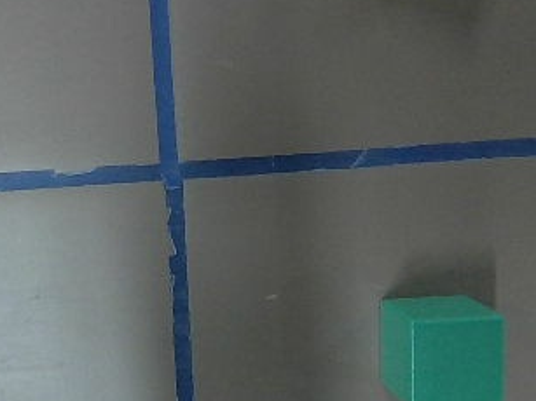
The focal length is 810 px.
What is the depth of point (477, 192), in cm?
44.6
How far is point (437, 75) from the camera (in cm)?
43.5
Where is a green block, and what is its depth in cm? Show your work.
Location: (444, 342)
Edges: (383, 354), (503, 354)
Apparent size = 503 - 383 = 120 px
True size: about 6.1 cm
Distance = focal length * true size / apparent size = 810 * 6.1 / 120 = 41.2 cm
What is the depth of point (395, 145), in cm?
44.0
